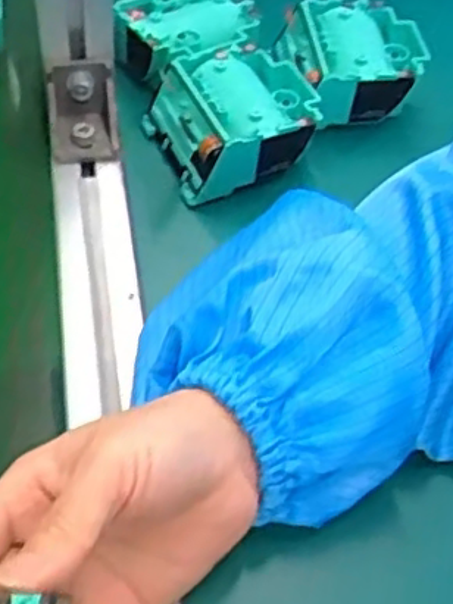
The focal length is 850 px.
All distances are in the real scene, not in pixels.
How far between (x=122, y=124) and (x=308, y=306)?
0.210 metres

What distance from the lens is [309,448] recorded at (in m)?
0.309

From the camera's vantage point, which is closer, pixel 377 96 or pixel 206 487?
pixel 206 487

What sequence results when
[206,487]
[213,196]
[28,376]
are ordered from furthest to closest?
[213,196]
[28,376]
[206,487]

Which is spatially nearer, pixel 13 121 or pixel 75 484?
pixel 75 484

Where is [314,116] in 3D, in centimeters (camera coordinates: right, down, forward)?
(4.5, -9.5, 43.3)

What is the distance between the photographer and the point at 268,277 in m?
0.326

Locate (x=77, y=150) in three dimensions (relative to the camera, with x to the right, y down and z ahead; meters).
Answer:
(-0.082, -0.084, 0.457)

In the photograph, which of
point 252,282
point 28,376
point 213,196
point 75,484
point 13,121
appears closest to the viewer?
point 75,484

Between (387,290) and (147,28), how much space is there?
22.9 cm

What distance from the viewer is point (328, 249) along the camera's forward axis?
328 mm

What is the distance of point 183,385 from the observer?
318 mm

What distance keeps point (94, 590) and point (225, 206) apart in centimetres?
21.6

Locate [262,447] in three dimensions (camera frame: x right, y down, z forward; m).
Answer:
(0.012, 0.051, 0.306)

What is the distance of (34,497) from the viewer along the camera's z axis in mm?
280

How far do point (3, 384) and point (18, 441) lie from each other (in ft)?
0.108

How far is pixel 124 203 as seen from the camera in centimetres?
43.8

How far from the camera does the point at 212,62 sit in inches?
17.86

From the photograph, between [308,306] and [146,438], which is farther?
[308,306]

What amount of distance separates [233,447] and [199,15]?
28.3 cm

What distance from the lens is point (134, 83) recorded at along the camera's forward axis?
0.495 metres

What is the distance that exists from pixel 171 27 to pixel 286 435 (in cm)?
26.5

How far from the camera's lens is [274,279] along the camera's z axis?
323mm
